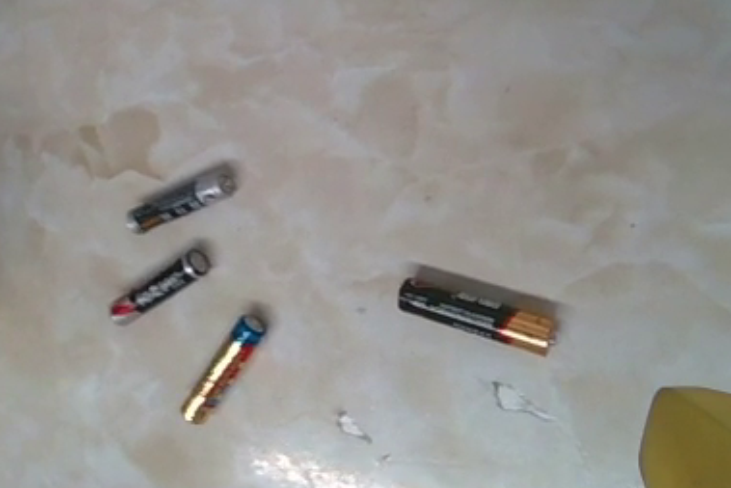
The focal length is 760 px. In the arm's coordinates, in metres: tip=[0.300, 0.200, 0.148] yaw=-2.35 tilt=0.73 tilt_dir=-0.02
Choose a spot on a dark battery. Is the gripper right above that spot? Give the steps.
Dark battery: pixel (471, 313)
Where the gripper would land: (528, 288)
Offset right in the image ~ -0.014 m
Offset up in the image ~ -0.007 m
Image right, in the arm's axes = (cos(yaw), sin(yaw)) = (cos(-2.35), sin(-2.35)) = (-0.703, -0.711)
Image up, in the arm's axes = (-sin(yaw), cos(yaw)) = (0.711, -0.703)
Move = offset right * image right + offset up * image up = -0.014 * (-0.703, -0.711) + (-0.007) * (0.711, -0.703) = (0.005, 0.015) m
Target = tip + move = (0.300, 0.200) + (0.005, 0.015) = (0.305, 0.215) m
Length of the move = sqrt(0.005**2 + 0.015**2) = 0.016 m
Lined up (within 0.02 m)? 0.016 < 0.02, so yes
